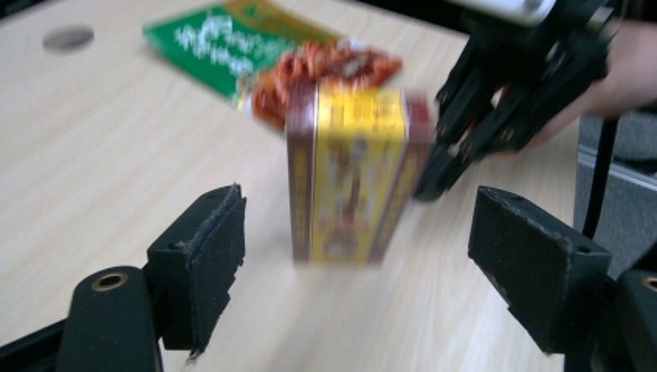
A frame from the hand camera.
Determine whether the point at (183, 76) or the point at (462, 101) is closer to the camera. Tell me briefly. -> The point at (462, 101) is nearer the lens.
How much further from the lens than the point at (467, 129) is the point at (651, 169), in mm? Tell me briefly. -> Roughly 903 mm.
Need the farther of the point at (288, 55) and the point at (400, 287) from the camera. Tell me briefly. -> the point at (288, 55)
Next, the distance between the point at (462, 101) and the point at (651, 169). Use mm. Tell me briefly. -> ~1359 mm
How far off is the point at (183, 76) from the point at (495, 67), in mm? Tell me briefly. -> They're about 282 mm apart.
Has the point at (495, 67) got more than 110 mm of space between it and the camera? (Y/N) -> Y
